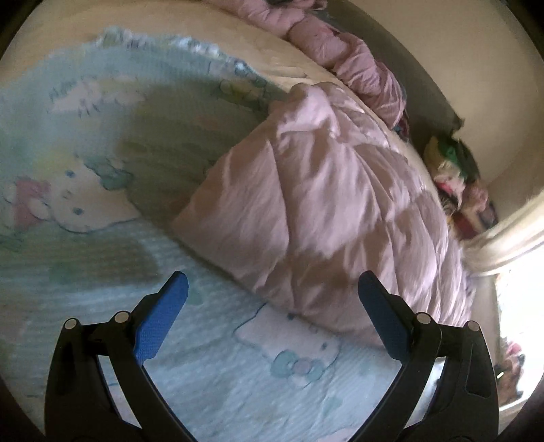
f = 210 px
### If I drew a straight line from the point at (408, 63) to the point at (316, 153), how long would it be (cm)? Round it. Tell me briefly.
They're about 189 cm apart.

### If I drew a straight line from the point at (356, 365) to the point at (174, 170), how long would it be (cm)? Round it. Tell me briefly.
They're about 24 cm apart.

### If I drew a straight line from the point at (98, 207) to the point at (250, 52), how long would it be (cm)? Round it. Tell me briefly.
They're about 57 cm apart.

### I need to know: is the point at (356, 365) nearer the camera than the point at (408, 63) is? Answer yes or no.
Yes.

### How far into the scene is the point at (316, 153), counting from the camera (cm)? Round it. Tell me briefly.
I'd estimate 11 cm.

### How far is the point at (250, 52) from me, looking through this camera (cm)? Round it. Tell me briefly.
45 cm, roughly.

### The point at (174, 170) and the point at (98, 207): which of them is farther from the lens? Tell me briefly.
That would be the point at (174, 170).

